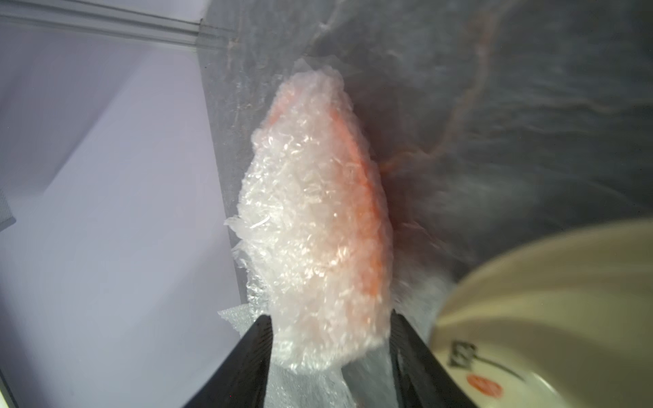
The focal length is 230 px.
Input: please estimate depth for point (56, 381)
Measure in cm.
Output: around 40.0 cm
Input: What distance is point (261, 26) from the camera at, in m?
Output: around 0.206 m
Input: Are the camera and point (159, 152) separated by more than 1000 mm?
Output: no
